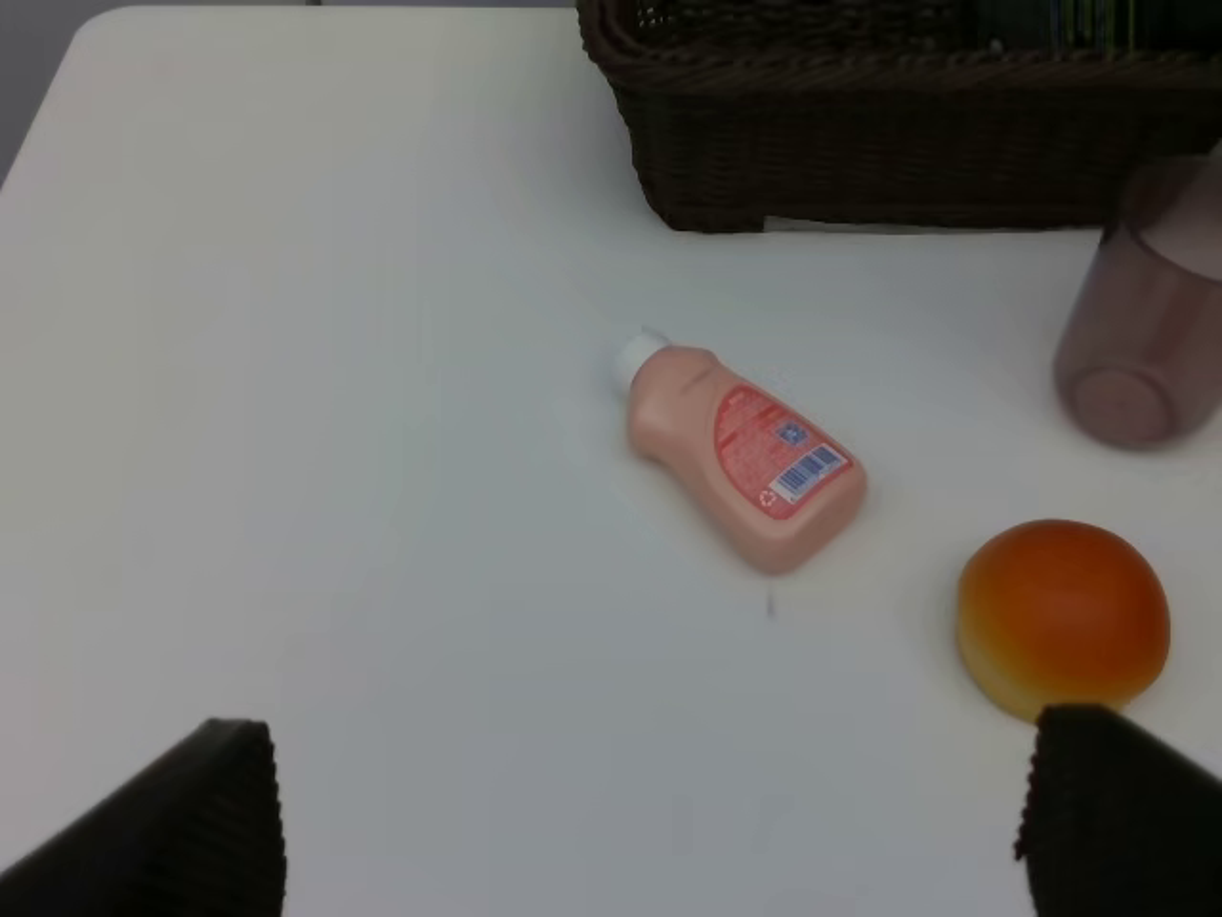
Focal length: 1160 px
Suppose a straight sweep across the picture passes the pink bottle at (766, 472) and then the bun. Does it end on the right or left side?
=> Right
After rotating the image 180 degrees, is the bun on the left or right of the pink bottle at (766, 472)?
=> Left
